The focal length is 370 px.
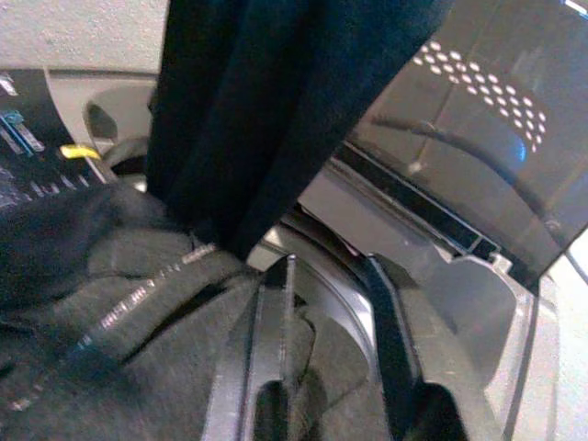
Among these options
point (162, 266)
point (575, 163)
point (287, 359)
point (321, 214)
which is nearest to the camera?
point (287, 359)

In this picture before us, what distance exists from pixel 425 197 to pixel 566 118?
15.2 cm

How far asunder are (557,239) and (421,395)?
0.40 m

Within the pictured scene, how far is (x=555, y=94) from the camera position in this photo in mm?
354

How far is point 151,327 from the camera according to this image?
128 mm

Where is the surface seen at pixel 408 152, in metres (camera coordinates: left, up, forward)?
(-0.141, 0.079, 0.461)

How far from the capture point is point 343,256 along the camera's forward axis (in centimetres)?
49.0

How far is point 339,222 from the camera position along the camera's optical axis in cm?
49.8

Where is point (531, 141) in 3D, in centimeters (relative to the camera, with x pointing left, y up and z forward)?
(-24.2, 7.7, 37.7)

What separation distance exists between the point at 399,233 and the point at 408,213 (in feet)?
0.09

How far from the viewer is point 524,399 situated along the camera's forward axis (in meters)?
0.25

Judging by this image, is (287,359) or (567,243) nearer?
(287,359)

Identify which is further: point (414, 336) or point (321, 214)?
point (321, 214)

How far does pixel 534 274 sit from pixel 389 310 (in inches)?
15.63

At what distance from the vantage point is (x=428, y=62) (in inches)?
16.14

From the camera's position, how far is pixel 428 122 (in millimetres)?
433

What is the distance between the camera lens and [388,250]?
454 millimetres

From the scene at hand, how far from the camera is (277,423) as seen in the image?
6.7 centimetres

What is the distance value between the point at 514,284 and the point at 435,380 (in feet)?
1.15

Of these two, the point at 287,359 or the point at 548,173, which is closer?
the point at 287,359

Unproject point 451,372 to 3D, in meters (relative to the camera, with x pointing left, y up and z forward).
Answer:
(-0.028, -0.028, 0.067)

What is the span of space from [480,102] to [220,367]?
1.346 feet

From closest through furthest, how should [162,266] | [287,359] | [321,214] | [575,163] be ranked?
[287,359], [162,266], [575,163], [321,214]
